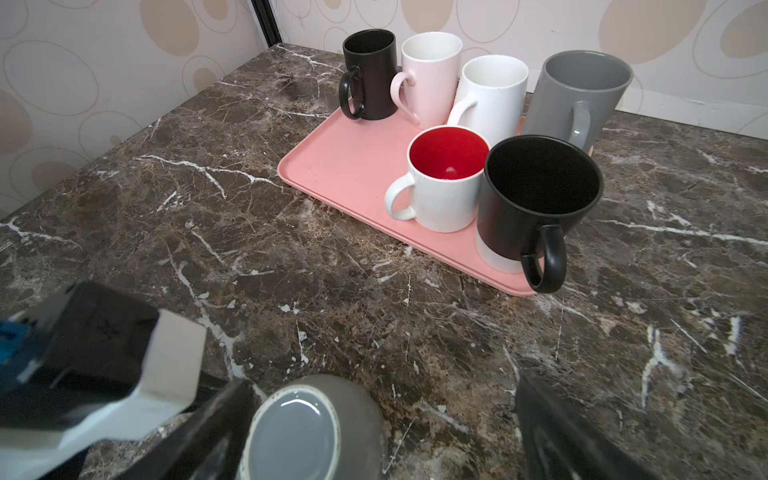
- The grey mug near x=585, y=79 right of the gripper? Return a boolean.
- True
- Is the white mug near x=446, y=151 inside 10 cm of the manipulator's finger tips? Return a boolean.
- False
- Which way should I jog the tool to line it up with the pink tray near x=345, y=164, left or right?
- Left.
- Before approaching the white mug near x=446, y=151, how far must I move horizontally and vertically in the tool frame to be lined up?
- Right by 8 cm; up by 3 cm.
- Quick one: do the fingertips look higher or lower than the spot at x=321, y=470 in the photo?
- Higher.
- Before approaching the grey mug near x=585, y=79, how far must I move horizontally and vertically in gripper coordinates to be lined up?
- Right by 23 cm; up by 10 cm.
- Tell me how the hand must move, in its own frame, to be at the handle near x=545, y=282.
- Right by 12 cm; down by 3 cm; forward by 10 cm.
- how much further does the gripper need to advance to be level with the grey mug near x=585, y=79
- ~27 cm.
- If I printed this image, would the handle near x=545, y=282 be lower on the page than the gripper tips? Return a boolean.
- False.
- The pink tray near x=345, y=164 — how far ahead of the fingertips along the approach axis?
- ~34 cm.
